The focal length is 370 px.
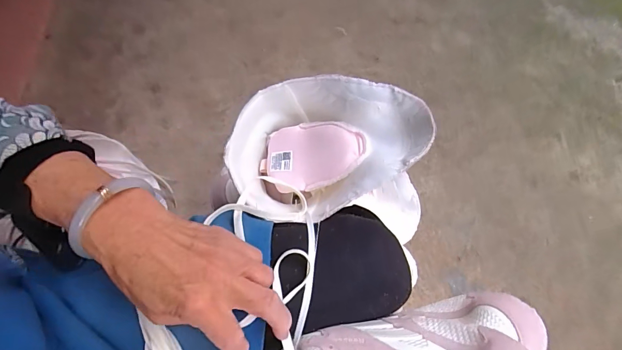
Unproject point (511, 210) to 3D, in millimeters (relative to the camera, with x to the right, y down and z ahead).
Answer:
(450, 80, 825)

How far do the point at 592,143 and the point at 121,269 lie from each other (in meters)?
1.125

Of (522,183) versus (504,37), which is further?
(504,37)

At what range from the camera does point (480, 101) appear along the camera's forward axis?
100.6cm

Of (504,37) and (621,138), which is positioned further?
(504,37)

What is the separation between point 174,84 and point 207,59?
0.115m

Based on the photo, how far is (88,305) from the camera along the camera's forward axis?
29.9 centimetres

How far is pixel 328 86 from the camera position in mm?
392

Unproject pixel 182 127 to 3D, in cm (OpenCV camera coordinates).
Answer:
(-31.3, -11.6, 89.4)

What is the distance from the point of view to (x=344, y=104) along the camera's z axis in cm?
39.2

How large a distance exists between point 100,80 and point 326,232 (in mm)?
911

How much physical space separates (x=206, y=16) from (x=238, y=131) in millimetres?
884

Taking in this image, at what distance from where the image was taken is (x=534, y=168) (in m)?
0.901

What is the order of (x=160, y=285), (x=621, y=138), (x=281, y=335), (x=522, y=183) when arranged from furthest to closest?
(x=621, y=138)
(x=522, y=183)
(x=281, y=335)
(x=160, y=285)

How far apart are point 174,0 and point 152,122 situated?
482mm

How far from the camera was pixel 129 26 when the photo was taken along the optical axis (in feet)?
3.557

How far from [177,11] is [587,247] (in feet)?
4.151

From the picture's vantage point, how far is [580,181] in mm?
877

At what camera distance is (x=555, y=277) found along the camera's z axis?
74.4 centimetres

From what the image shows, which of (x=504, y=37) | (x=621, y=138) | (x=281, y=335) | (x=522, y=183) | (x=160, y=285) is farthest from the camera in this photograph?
(x=504, y=37)

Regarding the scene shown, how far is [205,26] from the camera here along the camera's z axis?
3.675ft

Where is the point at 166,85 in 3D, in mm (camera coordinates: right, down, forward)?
(-387, -240, 983)

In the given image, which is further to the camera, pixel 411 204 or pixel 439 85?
pixel 439 85
